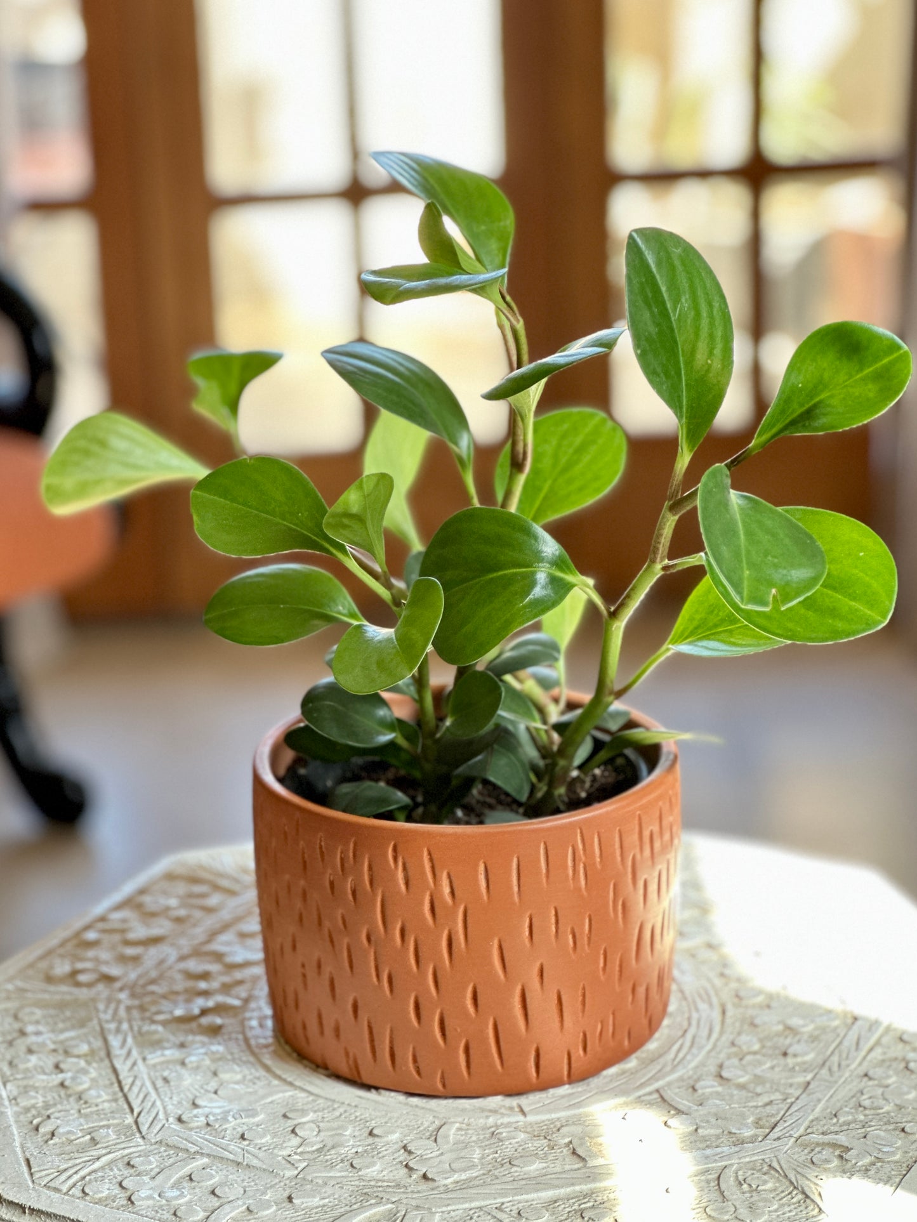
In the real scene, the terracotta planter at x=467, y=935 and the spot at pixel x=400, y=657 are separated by 10.1 centimetres, point to point.
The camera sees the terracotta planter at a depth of 66.5 centimetres.
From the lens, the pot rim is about 66.0 centimetres away.
